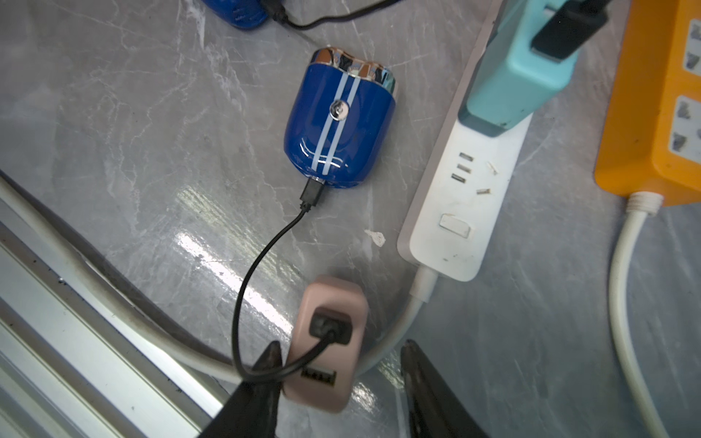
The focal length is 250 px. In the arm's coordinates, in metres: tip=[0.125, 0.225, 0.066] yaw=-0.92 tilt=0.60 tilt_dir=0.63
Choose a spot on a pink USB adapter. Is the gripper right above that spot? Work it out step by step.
Pink USB adapter: at (340, 359)
Spot straight below the gripper: (344, 354)
Error right in the picture ≈ -0.001 m
Error up in the picture ≈ -0.002 m
Picture right, in the arm's axes = (cos(yaw), sin(yaw)) = (cos(-0.92), sin(-0.92)) = (0.606, -0.796)
Picture up, in the arm's axes = (-sin(yaw), cos(yaw)) = (0.796, 0.606)
Move = error right × picture right + error up × picture up = -0.001 × (0.606, -0.796) + (-0.002) × (0.796, 0.606) = (-0.002, 0.000) m
New position = tip + move = (0.125, 0.225) + (-0.002, 0.000) = (0.123, 0.225) m
Distance to move = √((-0.002)² + 0.000²) = 0.002 m
Lined up (within 0.02 m)? 0.002 < 0.02, so yes
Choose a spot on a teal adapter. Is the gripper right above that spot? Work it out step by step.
Teal adapter: at (520, 76)
Spot straight below the gripper: (344, 354)
Error right in the picture ≈ 0.070 m
Error up in the picture ≈ 0.101 m
Picture right, in the arm's axes = (cos(yaw), sin(yaw)) = (cos(-0.92), sin(-0.92)) = (0.606, -0.796)
Picture up, in the arm's axes = (-sin(yaw), cos(yaw)) = (0.796, 0.606)
Move = error right × picture right + error up × picture up = 0.070 × (0.606, -0.796) + 0.101 × (0.796, 0.606) = (0.123, 0.005) m
New position = tip + move = (0.125, 0.225) + (0.123, 0.005) = (0.248, 0.230) m
Distance to move = √(0.123² + 0.005²) = 0.123 m
Lined up (within 0.02 m)? 0.123 ≥ 0.02, so no
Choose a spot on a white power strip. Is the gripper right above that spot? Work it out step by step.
White power strip: at (455, 197)
Spot straight below the gripper: (344, 354)
Error right in the picture ≈ 0.061 m
Error up in the picture ≈ 0.064 m
Picture right, in the arm's axes = (cos(yaw), sin(yaw)) = (cos(-0.92), sin(-0.92)) = (0.606, -0.796)
Picture up, in the arm's axes = (-sin(yaw), cos(yaw)) = (0.796, 0.606)
Move = error right × picture right + error up × picture up = 0.061 × (0.606, -0.796) + 0.064 × (0.796, 0.606) = (0.088, -0.010) m
New position = tip + move = (0.125, 0.225) + (0.088, -0.010) = (0.213, 0.215) m
Distance to move = √(0.088² + (-0.010)²) = 0.089 m
Lined up (within 0.02 m)? 0.089 ≥ 0.02, so no
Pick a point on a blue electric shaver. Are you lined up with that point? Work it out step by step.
Blue electric shaver: at (339, 121)
Spot straight below the gripper: (344, 354)
Error right in the picture ≈ -0.004 m
Error up in the picture ≈ 0.101 m
Picture right, in the arm's axes = (cos(yaw), sin(yaw)) = (cos(-0.92), sin(-0.92)) = (0.606, -0.796)
Picture up, in the arm's axes = (-sin(yaw), cos(yaw)) = (0.796, 0.606)
Move = error right × picture right + error up × picture up = -0.004 × (0.606, -0.796) + 0.101 × (0.796, 0.606) = (0.078, 0.064) m
New position = tip + move = (0.125, 0.225) + (0.078, 0.064) = (0.203, 0.289) m
Distance to move = √(0.078² + 0.064²) = 0.101 m
Lined up (within 0.02 m)? 0.101 ≥ 0.02, so no
